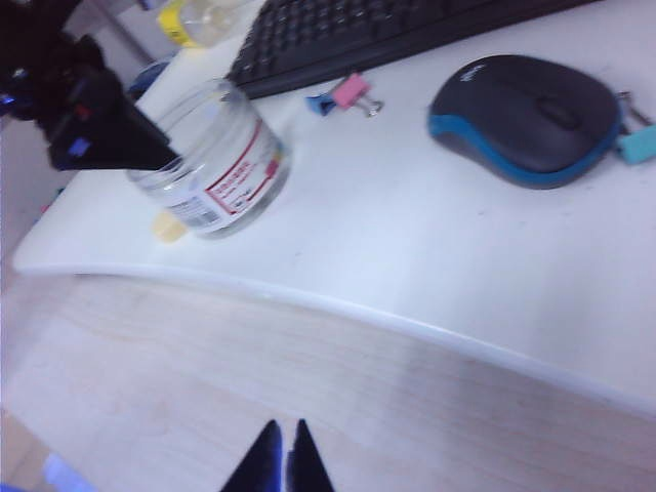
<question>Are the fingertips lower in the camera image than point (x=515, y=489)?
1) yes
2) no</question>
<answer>2</answer>
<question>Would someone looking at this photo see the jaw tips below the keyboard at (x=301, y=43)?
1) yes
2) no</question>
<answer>1</answer>
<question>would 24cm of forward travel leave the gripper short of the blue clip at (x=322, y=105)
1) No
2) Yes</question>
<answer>2</answer>
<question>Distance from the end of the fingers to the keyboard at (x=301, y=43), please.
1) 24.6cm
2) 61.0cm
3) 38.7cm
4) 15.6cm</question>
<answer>3</answer>
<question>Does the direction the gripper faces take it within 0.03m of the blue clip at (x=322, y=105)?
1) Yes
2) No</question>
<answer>1</answer>
